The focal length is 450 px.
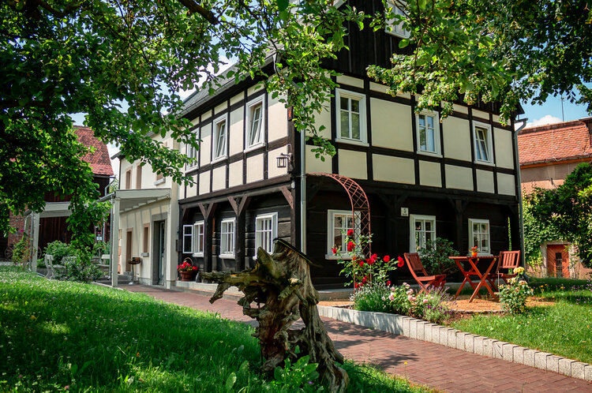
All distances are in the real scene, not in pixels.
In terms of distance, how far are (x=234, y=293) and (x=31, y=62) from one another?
27.8 feet

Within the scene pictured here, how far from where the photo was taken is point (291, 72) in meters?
6.06

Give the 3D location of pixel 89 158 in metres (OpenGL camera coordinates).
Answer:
(-13.17, 2.44, -28.75)

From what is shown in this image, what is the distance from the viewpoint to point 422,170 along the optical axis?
12.6 metres

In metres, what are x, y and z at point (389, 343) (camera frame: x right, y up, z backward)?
(1.30, -2.05, -6.27)

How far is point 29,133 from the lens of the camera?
6.80 m

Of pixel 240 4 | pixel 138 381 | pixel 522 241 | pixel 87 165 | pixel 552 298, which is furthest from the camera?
pixel 522 241

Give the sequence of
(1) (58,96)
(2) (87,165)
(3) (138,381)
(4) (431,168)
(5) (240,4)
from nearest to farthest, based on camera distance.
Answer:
(3) (138,381), (1) (58,96), (5) (240,4), (2) (87,165), (4) (431,168)

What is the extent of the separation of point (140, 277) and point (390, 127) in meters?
12.1

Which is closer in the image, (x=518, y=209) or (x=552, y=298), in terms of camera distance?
(x=552, y=298)

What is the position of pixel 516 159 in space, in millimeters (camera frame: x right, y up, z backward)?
(7586, 1289, -15492)

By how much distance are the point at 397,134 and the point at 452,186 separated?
2606 mm

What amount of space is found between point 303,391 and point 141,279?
1670 centimetres

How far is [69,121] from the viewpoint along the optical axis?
19.5 feet

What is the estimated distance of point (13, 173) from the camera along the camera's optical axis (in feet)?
22.7

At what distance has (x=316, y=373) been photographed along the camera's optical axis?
315cm

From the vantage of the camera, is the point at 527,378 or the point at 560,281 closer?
the point at 527,378

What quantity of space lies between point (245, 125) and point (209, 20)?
746 cm

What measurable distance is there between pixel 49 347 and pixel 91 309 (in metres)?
2.40

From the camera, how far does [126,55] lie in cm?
536

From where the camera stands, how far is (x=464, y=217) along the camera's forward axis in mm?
13922

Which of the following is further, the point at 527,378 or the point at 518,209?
the point at 518,209

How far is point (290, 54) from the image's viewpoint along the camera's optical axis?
586cm
